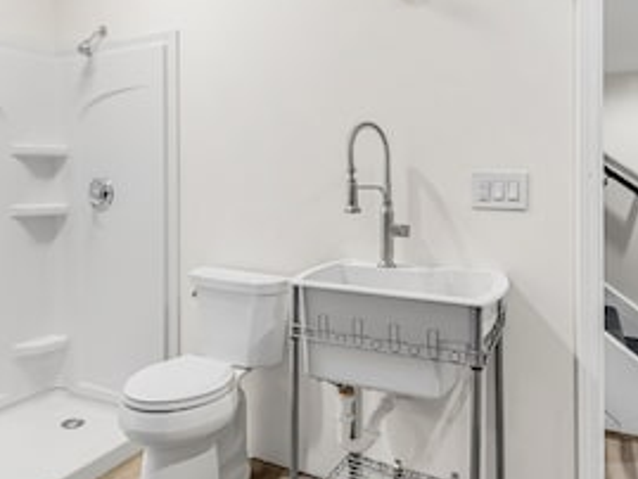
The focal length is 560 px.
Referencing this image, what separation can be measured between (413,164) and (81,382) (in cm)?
199

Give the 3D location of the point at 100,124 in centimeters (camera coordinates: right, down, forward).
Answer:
(-111, -58, 264)

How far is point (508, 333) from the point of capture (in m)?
2.03

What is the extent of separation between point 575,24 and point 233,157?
1314 millimetres

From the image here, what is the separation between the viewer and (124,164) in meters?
2.61

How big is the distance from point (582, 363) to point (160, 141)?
182 centimetres

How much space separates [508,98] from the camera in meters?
1.94

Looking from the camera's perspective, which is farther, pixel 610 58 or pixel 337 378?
pixel 610 58

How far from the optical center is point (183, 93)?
95.6 inches

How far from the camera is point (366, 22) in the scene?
6.84 ft

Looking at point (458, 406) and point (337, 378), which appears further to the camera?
point (458, 406)

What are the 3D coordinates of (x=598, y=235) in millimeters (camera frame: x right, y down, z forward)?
(821, -28, 1899)

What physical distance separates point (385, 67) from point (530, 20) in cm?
48

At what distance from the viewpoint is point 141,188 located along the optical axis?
2579 millimetres

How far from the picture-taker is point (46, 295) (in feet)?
9.10

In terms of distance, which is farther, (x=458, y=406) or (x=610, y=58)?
(x=610, y=58)

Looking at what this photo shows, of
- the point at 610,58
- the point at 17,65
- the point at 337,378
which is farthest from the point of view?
the point at 610,58

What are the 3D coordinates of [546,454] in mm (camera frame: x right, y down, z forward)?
(685, 661, 2031)

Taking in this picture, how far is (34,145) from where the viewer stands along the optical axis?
2.60m

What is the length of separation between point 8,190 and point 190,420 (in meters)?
1.56

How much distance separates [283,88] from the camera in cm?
225

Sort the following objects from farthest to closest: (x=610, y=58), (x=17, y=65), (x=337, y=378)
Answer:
1. (x=610, y=58)
2. (x=17, y=65)
3. (x=337, y=378)

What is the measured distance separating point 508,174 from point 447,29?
0.54 m
